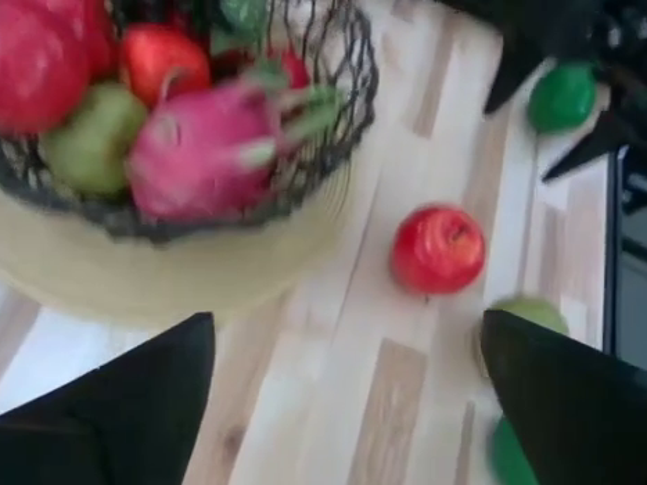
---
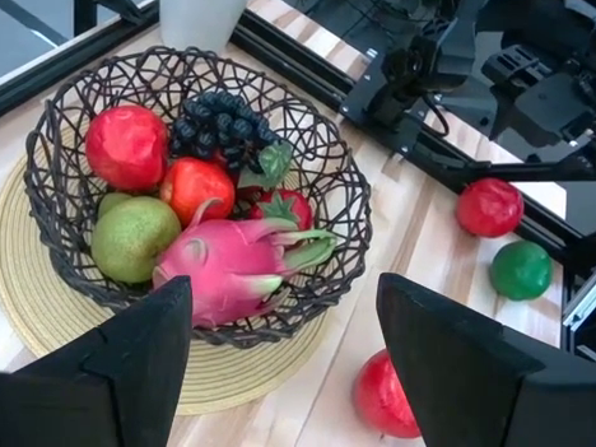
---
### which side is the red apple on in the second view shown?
Left

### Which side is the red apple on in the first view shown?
Right

